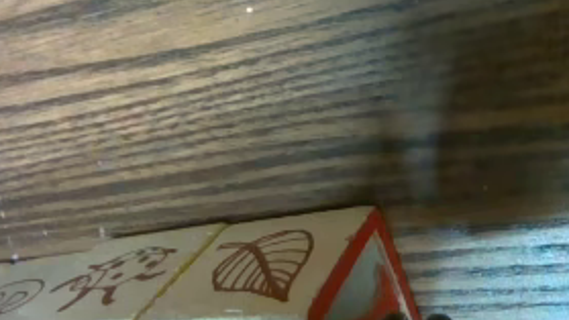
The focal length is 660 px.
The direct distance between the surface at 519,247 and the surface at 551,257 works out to 0.5 centimetres.
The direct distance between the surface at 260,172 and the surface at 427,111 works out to 3.4 centimetres.
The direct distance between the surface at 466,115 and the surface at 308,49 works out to 2.7 centimetres.
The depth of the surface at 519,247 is 10.4 centimetres.
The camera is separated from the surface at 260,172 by 12.0 centimetres.
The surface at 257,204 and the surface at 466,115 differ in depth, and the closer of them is the surface at 466,115.
